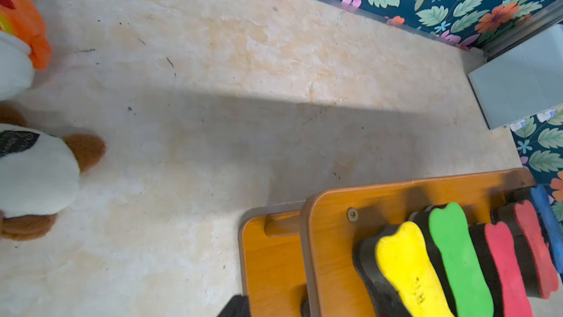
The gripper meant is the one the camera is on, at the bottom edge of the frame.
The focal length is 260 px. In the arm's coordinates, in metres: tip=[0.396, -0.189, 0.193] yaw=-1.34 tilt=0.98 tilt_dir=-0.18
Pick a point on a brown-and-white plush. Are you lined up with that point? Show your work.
Brown-and-white plush: at (21, 167)
Going straight down, the gripper lands at: (217, 288)
Gap right in the image ≈ -0.140 m
Gap up in the image ≈ 0.071 m
Image right, in the arm's axes = (cos(yaw), sin(yaw)) = (cos(-1.34), sin(-1.34)) = (0.229, -0.973)
Image up, in the arm's axes = (-sin(yaw), cos(yaw)) = (0.973, 0.229)
Move = gap right × image right + gap up × image up = -0.140 × (0.229, -0.973) + 0.071 × (0.973, 0.229) = (0.037, 0.152) m
Goal = tip + move = (0.396, -0.189) + (0.037, 0.152) = (0.433, -0.037) m
Length of the move = √(0.037² + 0.152²) = 0.156 m
Lined up (within 0.02 m)? 0.156 ≥ 0.02, so no
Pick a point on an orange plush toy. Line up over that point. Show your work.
Orange plush toy: at (10, 52)
Going straight down, the gripper lands at: (217, 288)
Gap right in the image ≈ -0.160 m
Gap up in the image ≈ 0.136 m
Image right, in the arm's axes = (cos(yaw), sin(yaw)) = (cos(-1.34), sin(-1.34)) = (0.229, -0.973)
Image up, in the arm's axes = (-sin(yaw), cos(yaw)) = (0.973, 0.229)
Move = gap right × image right + gap up × image up = -0.160 × (0.229, -0.973) + 0.136 × (0.973, 0.229) = (0.096, 0.187) m
Goal = tip + move = (0.396, -0.189) + (0.096, 0.187) = (0.492, -0.002) m
Length of the move = √(0.096² + 0.187²) = 0.210 m
Lined up already (within 0.02 m)? 0.210 ≥ 0.02, so no
